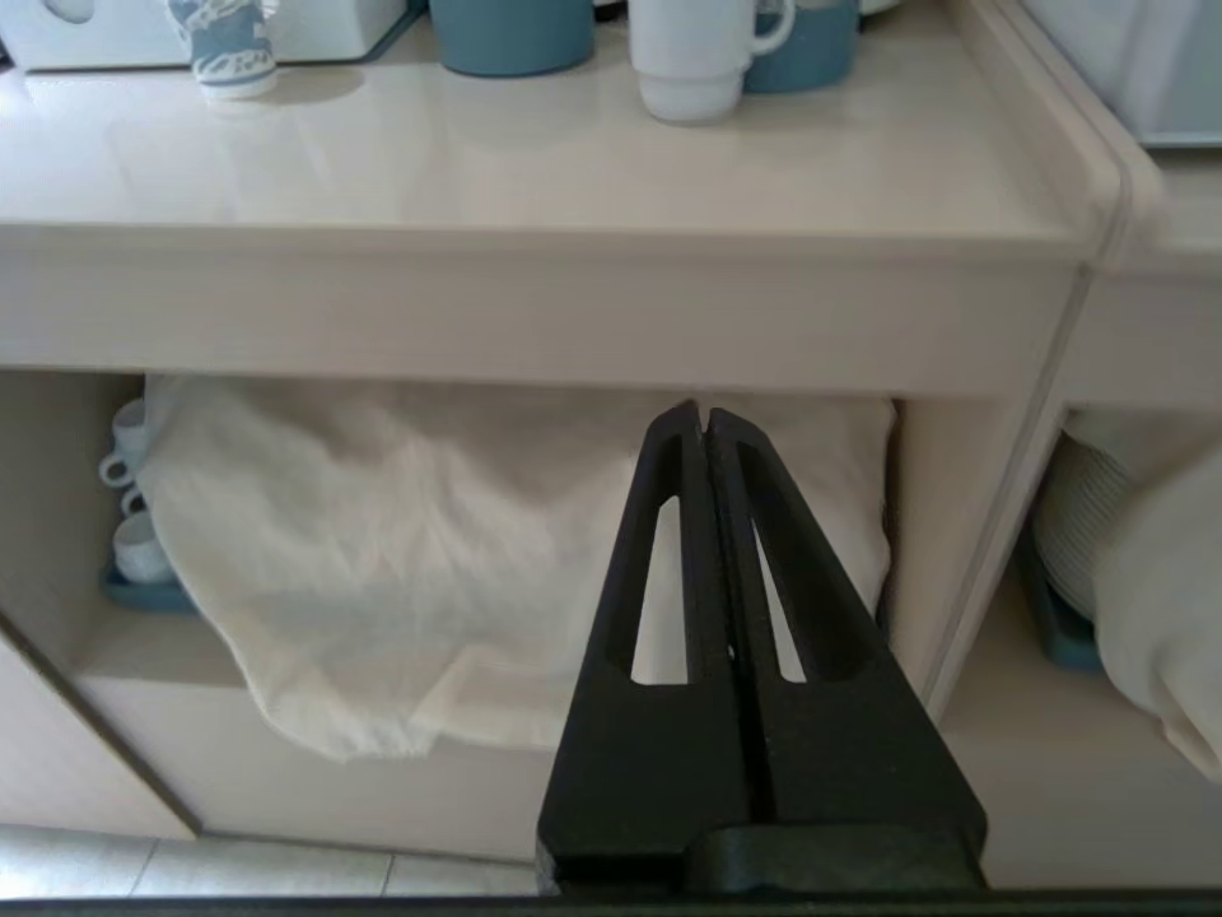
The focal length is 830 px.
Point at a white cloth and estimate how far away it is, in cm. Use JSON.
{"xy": [385, 513], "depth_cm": 74.9}
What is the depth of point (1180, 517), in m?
0.635
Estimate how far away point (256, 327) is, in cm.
48.5
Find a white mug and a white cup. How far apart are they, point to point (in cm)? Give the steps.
White mug: at (130, 441), depth: about 82.6 cm
White cup: at (141, 558), depth: about 83.6 cm
Difference in the image plane: about 11.9 cm
Depth difference = 83.6 - 82.6 = 1.0 cm
Distance = sqrt(difference in the image plane^2 + depth difference^2) = sqrt(11.9^2 + 1.0^2) = 11.9 cm
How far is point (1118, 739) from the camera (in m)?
0.733
